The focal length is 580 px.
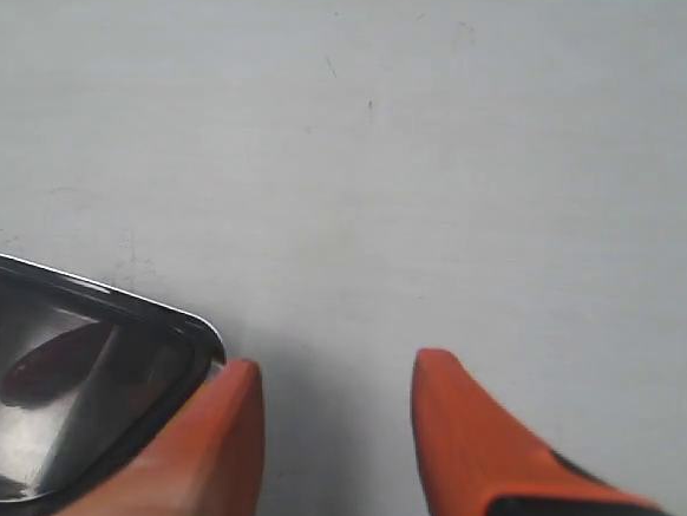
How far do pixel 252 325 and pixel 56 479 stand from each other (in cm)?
15.9

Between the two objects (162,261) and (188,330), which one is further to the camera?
(162,261)

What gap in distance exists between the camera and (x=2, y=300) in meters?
0.422

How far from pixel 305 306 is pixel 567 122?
0.266m

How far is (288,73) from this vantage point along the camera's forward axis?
53.7 centimetres

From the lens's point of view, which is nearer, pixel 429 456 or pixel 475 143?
pixel 429 456

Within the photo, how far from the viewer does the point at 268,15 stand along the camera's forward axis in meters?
0.569

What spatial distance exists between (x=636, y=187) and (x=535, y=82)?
0.412 feet

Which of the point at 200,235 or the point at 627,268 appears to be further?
the point at 200,235

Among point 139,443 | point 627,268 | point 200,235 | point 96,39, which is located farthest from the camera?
point 96,39

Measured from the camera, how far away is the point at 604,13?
1.737 ft

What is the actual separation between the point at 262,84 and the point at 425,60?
0.151 metres

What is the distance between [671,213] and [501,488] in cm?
44.1

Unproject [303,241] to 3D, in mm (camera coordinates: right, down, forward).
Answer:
(-32, -13, 464)

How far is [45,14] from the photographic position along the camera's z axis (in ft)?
1.965

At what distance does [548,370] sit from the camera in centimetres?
40.6

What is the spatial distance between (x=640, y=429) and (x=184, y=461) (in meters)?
0.382

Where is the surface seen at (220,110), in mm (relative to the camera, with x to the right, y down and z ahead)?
(-113, -135, 527)

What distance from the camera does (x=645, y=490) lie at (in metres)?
0.371

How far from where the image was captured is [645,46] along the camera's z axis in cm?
51.0

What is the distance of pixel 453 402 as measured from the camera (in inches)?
3.72

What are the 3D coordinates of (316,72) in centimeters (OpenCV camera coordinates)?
(-2.5, -17.2, 53.5)

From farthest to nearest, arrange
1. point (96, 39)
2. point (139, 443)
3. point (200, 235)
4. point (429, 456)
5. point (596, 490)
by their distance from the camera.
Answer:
point (96, 39)
point (200, 235)
point (139, 443)
point (429, 456)
point (596, 490)
